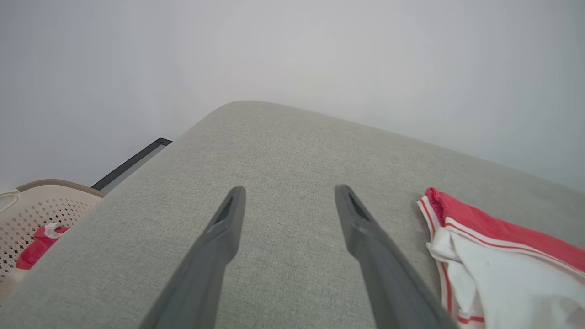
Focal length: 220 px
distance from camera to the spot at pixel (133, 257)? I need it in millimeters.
About 190 mm
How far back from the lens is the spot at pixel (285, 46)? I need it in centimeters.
About 56.4 cm
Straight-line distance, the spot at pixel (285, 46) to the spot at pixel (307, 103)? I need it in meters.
About 0.155 m
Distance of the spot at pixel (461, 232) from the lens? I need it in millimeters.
About 213 mm
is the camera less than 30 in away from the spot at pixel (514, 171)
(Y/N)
Y
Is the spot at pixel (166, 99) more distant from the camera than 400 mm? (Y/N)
Y
